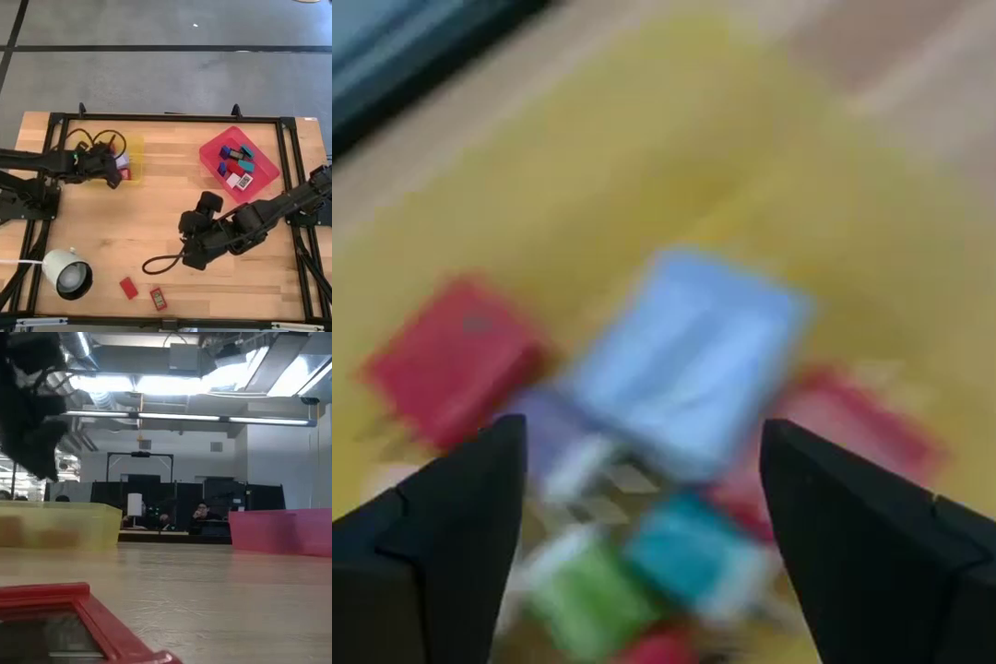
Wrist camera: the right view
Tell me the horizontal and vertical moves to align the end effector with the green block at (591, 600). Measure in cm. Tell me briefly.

Move the gripper 0.9 cm to the left and 7.5 cm down.

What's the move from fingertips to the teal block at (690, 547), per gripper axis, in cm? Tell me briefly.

It's 2.0 cm to the right, 6.0 cm down and 4.5 cm forward.

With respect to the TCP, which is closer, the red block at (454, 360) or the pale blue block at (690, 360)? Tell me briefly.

closer: the pale blue block

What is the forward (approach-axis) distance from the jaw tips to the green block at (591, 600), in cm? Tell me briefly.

Approximately 4.0 cm.

